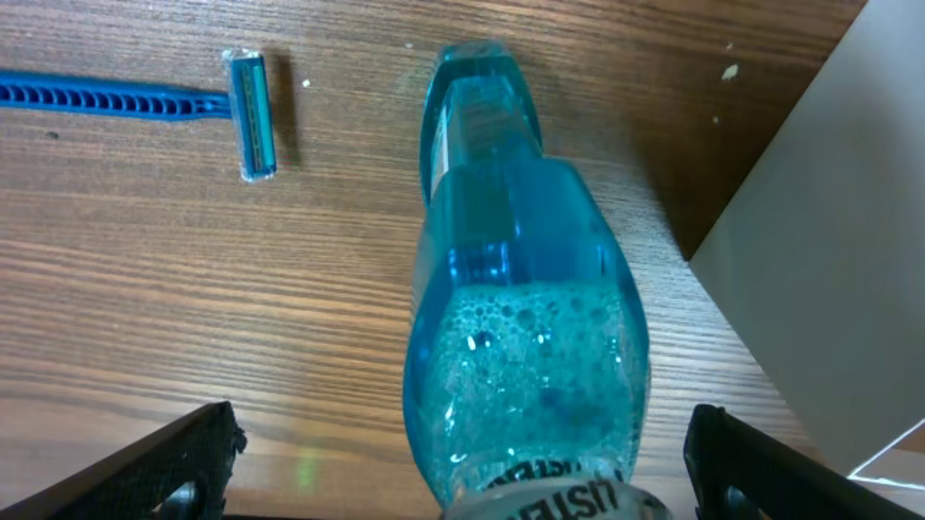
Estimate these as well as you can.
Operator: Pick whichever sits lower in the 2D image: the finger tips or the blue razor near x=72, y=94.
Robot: In the 2D image, the finger tips appear lower than the blue razor near x=72, y=94.
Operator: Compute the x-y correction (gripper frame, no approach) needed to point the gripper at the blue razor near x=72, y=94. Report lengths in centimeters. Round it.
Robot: Move 13 centimeters to the left and 5 centimeters up.
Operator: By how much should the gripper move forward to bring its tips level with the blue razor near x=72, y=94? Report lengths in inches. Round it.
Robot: The blue razor near x=72, y=94: 4 inches.
